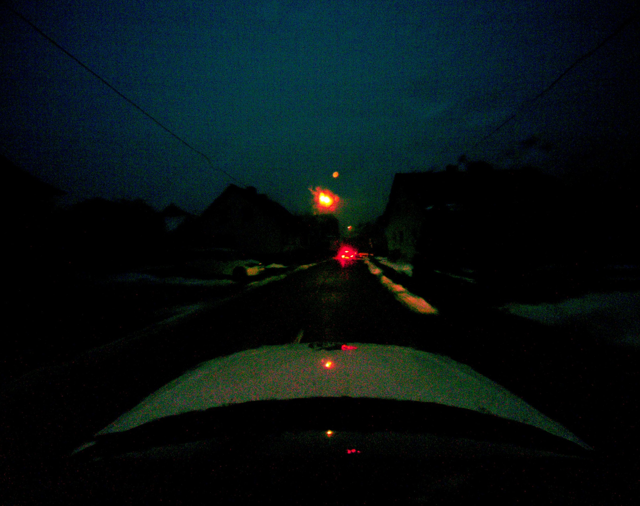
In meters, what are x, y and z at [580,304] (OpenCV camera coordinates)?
(5.54, 1.13, 5.18)

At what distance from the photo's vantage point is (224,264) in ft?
43.6

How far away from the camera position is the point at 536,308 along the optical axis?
5172 mm

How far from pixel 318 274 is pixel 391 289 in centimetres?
707

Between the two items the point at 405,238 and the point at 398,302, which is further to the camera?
the point at 405,238

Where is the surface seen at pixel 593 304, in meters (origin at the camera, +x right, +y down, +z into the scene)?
(5.73, 1.11, 5.10)

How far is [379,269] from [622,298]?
11.0 meters

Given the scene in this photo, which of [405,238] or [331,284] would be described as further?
[405,238]

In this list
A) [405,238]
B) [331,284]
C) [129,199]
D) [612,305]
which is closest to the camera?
[612,305]

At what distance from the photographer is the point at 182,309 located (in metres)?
6.32

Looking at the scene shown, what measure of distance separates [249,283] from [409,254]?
1656 cm

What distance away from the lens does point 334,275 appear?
14.7 m

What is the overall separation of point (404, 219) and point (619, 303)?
18937mm

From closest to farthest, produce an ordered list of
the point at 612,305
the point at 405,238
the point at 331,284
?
1. the point at 612,305
2. the point at 331,284
3. the point at 405,238

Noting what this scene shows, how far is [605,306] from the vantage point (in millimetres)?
4931

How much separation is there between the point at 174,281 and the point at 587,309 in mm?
14641

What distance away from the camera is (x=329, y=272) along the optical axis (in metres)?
16.4

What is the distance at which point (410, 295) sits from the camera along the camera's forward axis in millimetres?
6640

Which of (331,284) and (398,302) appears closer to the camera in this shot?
(398,302)

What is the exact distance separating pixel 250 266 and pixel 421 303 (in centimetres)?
962

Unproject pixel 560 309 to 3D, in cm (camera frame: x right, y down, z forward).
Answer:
(491, 119, 499)

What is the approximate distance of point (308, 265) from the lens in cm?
2444

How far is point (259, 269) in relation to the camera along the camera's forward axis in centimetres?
1350
